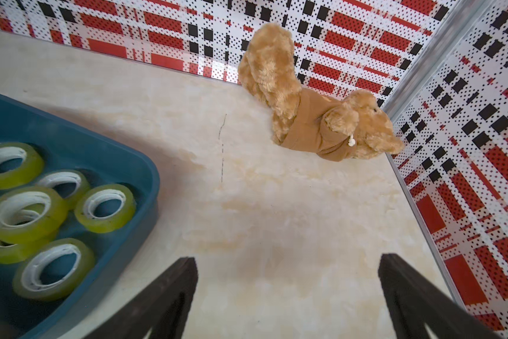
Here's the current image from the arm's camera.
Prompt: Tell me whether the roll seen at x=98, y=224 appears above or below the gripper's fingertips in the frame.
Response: above

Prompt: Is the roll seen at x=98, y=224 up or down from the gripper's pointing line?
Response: down

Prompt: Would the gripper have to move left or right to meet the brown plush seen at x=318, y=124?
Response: right

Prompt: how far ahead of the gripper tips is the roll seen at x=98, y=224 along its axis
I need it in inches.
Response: about 4.0 inches

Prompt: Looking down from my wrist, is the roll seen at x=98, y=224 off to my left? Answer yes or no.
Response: yes

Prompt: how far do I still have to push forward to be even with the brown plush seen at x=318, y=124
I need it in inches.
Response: about 10.1 inches

